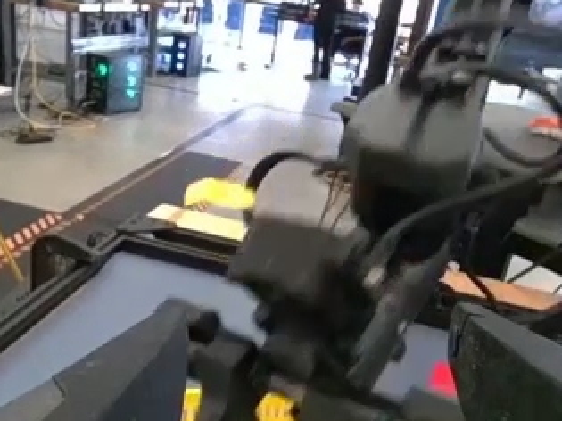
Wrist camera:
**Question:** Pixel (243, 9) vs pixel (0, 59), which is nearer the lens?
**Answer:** pixel (0, 59)

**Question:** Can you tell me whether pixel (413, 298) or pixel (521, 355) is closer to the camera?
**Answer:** pixel (521, 355)

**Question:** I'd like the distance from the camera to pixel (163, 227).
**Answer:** 0.774 meters

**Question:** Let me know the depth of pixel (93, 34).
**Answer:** 4.830 meters

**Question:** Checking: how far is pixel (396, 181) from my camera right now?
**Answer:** 0.267 meters

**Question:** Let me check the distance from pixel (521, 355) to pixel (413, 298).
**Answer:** 0.234 meters

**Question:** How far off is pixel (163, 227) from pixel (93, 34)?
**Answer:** 4.544 meters

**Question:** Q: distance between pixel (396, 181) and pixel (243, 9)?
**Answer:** 5.240 meters

